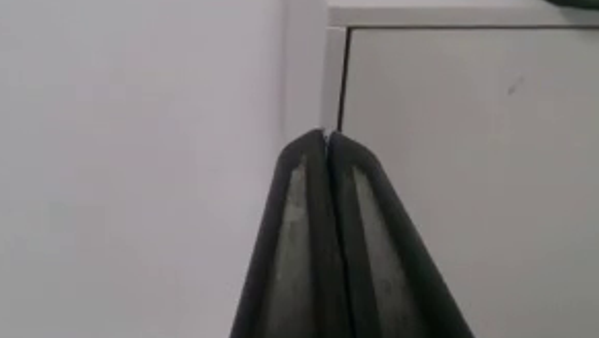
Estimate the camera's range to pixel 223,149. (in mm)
around 672 mm

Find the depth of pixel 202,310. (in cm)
around 83 cm

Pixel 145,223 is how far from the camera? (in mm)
around 728 mm

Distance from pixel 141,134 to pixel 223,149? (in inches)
around 3 in

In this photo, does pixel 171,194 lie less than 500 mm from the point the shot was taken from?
no

